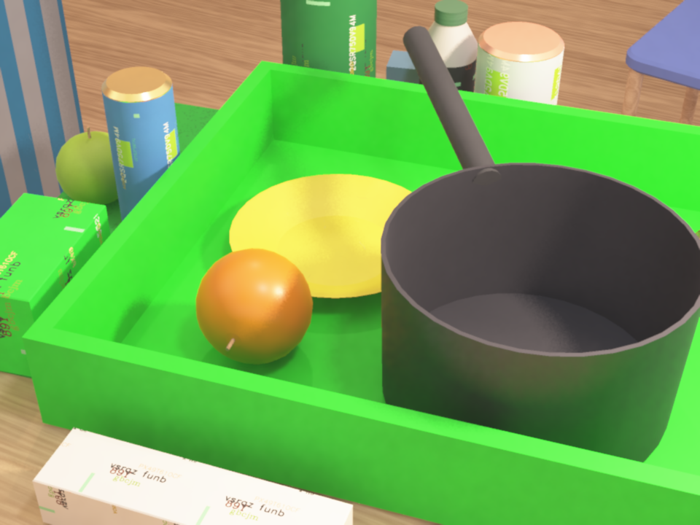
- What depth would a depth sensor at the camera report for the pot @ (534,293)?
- 0.797 metres
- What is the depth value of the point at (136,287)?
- 0.773 metres
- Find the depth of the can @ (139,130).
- 0.805 metres
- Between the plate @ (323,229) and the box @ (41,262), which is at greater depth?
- the plate
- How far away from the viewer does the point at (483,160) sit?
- 0.738 metres
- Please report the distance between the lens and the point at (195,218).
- 0.852 metres
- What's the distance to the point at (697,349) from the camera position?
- 0.761 metres
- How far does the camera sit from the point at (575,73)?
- 2.882 metres
